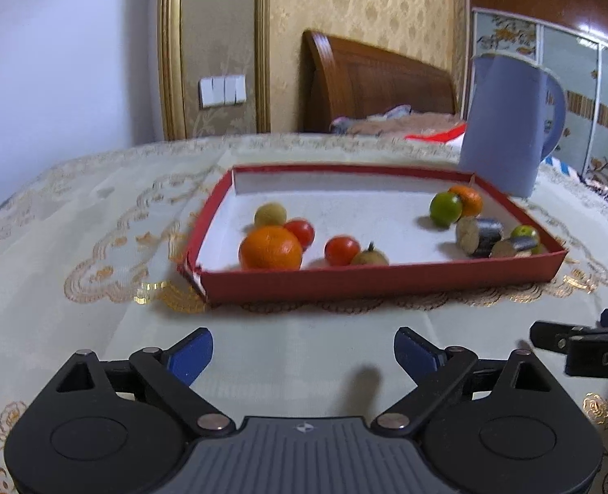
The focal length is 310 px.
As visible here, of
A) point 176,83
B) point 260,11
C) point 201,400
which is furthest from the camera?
point 260,11

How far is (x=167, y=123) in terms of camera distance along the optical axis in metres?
0.797

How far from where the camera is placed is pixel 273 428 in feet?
0.185

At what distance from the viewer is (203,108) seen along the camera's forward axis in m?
0.869

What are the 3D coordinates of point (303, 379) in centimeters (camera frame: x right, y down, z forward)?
(0.0, 7.1, 15.3)

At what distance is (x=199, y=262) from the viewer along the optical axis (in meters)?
0.207

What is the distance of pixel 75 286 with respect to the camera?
0.205m

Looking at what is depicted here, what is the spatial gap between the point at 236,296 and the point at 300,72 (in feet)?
3.999

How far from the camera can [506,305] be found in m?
0.199

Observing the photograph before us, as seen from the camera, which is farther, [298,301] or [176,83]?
[176,83]

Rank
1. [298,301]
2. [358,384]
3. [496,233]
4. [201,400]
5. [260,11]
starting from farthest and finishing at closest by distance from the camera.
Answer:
[260,11] > [496,233] > [298,301] > [358,384] > [201,400]

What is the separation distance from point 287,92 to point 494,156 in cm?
94.4

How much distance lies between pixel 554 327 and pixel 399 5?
2.086 metres

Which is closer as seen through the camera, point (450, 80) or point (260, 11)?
point (260, 11)

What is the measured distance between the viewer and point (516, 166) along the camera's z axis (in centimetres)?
38.9

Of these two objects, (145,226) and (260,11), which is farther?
(260,11)

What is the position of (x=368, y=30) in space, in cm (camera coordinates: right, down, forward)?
(35.0, -117.6, 133.3)

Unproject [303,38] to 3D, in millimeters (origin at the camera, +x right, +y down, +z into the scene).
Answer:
(0, -879, 1072)

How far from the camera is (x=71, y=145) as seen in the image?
2.178 feet

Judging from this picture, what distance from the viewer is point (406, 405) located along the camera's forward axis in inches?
2.51

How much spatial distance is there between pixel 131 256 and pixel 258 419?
0.237m

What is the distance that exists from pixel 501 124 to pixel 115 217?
0.554m

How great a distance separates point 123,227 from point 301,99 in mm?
1109
